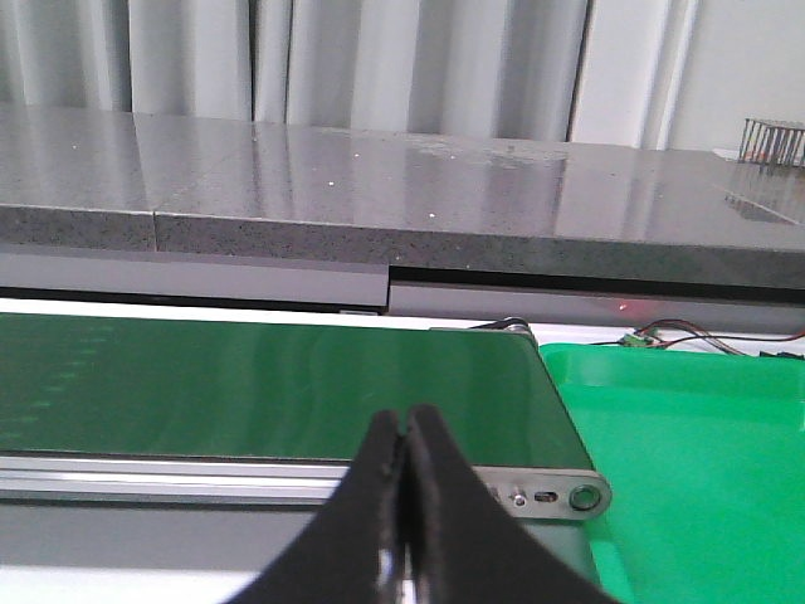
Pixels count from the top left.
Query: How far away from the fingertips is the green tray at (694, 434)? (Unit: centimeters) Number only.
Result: 42.6
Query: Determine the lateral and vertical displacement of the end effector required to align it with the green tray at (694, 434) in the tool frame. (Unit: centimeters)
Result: right 21.8 / down 19.9
